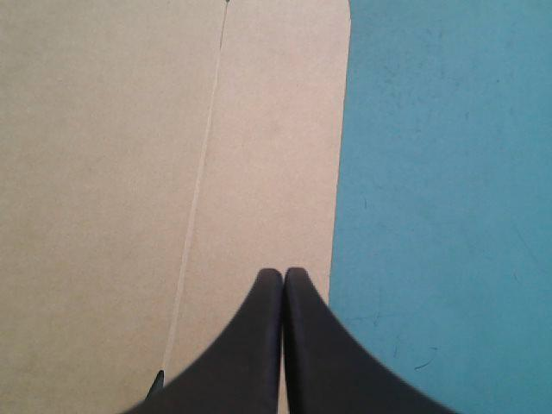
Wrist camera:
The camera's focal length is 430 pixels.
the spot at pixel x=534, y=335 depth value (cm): 30.1
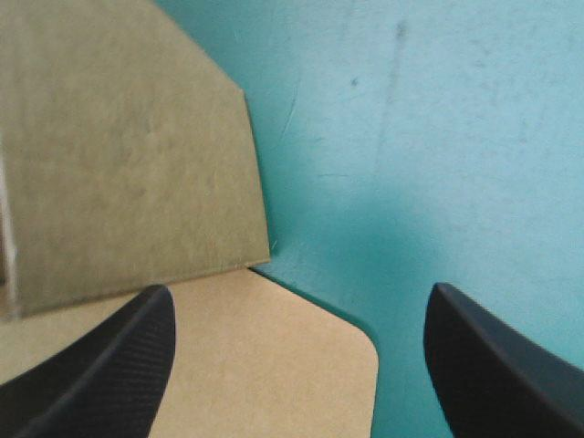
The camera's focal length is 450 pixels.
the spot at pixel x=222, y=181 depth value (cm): 19.9
